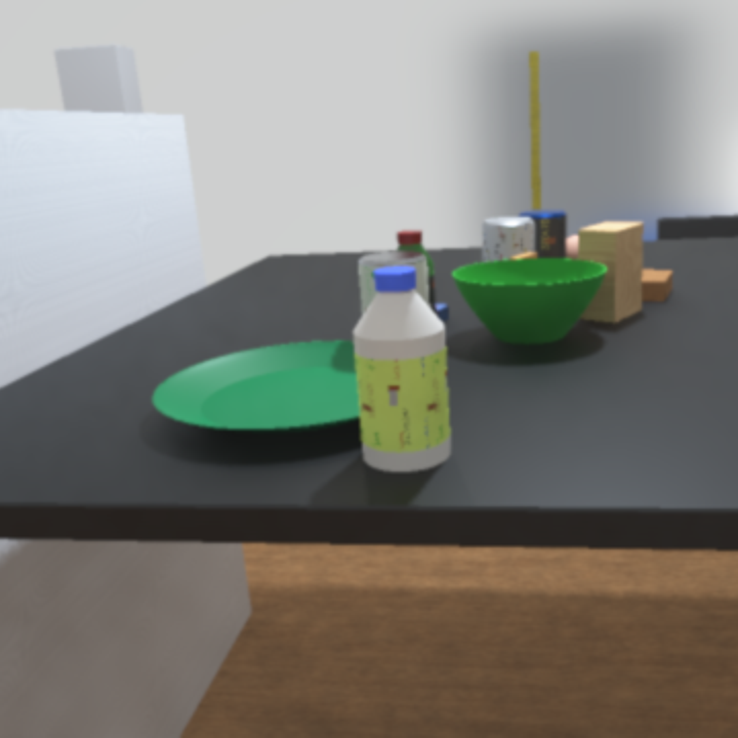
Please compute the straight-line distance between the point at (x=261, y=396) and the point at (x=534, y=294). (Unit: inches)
about 11.9 in
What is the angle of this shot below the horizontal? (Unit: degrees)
about 16°
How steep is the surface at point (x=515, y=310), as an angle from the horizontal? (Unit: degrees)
about 59°
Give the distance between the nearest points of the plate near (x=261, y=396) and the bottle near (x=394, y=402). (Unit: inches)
about 0.3 in
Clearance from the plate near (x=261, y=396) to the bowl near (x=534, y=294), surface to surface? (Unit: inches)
about 4.1 in
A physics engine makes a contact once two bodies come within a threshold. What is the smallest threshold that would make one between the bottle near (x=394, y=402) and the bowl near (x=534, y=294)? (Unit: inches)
about 9.7 in
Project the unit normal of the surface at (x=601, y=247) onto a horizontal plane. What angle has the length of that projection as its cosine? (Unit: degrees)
about 0°
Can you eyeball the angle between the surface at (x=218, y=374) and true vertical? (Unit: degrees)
about 66°
